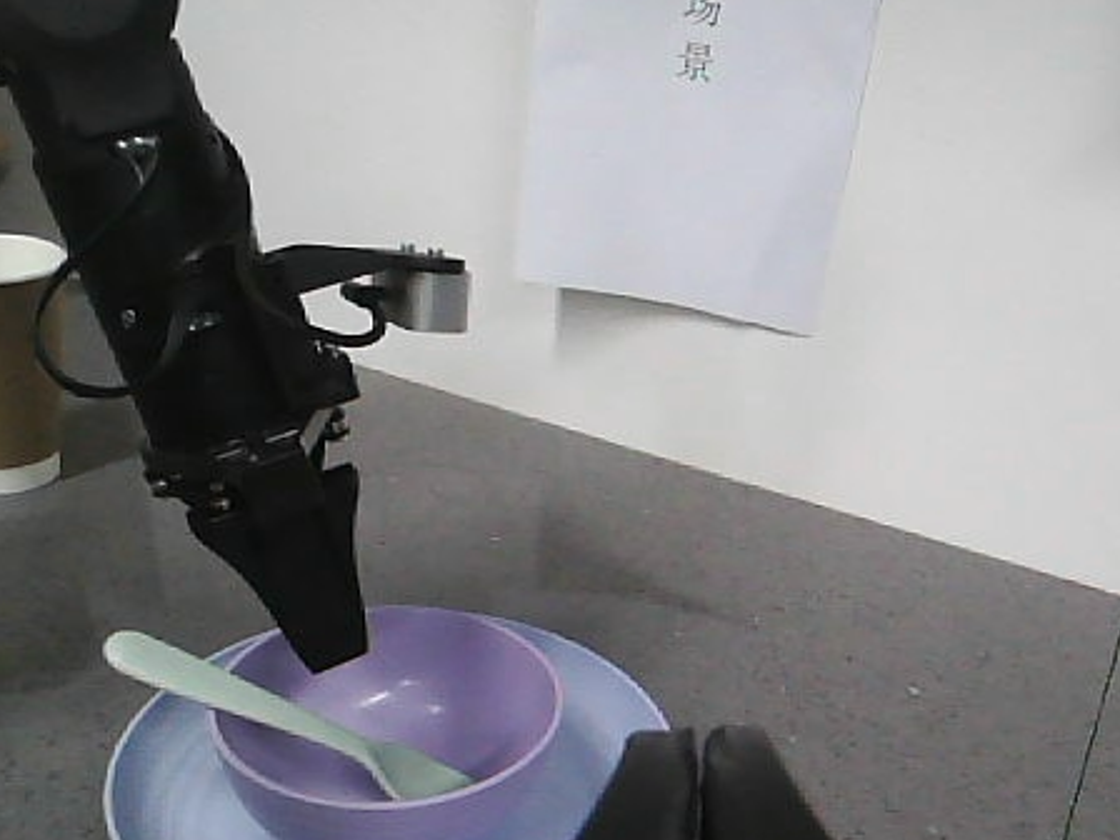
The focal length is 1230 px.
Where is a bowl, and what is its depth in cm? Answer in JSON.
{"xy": [451, 686], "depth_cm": 55.5}
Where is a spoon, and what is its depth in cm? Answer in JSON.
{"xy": [413, 776], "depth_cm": 50.5}
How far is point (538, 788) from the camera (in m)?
0.538
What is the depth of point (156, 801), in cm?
48.7
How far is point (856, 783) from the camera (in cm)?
57.9
